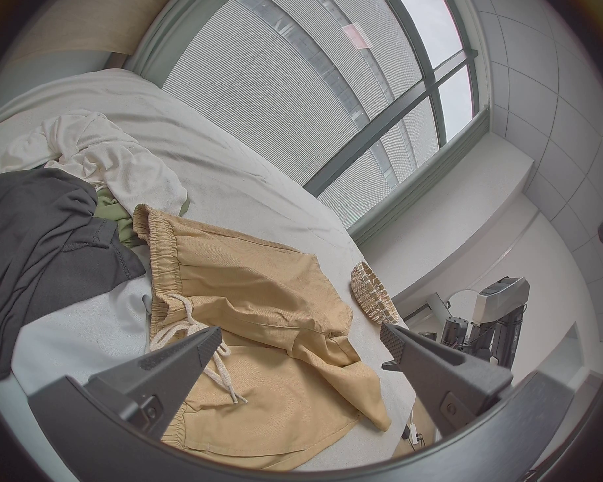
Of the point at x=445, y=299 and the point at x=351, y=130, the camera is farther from the point at x=445, y=299.
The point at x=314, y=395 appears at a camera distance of 208 millimetres.
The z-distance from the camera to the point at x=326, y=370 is 228 millimetres.
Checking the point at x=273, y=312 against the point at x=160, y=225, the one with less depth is the point at x=160, y=225.
